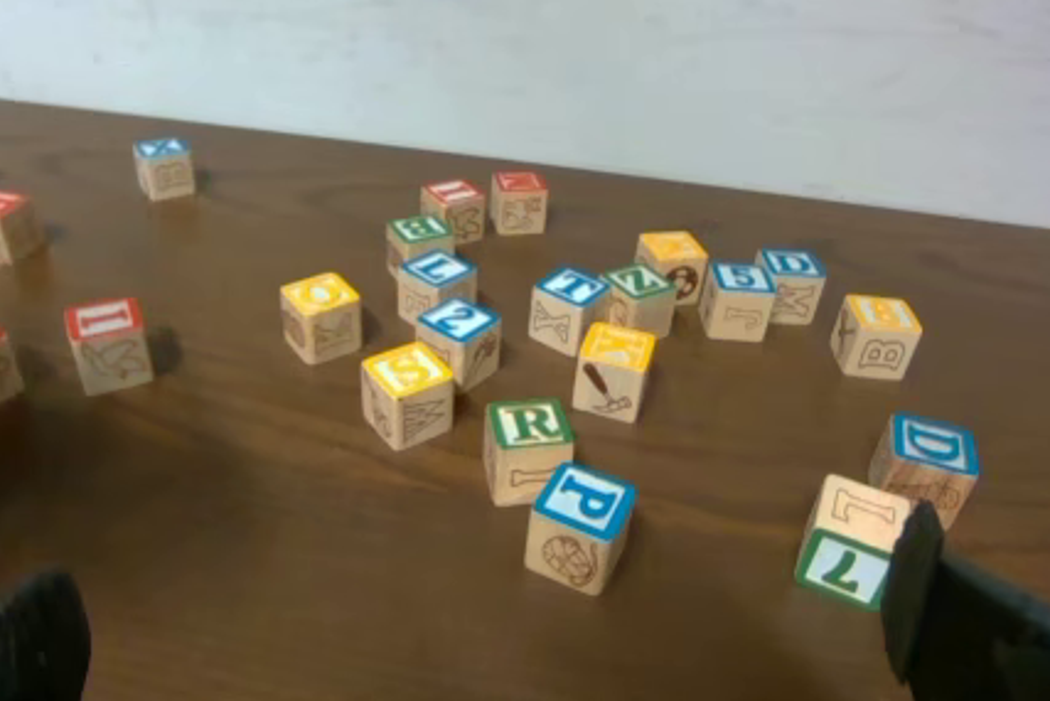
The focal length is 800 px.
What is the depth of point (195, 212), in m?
0.514
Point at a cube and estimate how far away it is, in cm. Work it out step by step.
Position in the image: (576, 534)
Opposite edges: (559, 581), (598, 472)
Apparent size = √((598 - 559)² + (581 - 472)²) = 116 px
True size ≈ 4.1 cm
Depth = focal length × true size / apparent size = 800 × 4.1 / 116 = 28.3 cm
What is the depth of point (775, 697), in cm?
25.7
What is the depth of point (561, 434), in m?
0.310
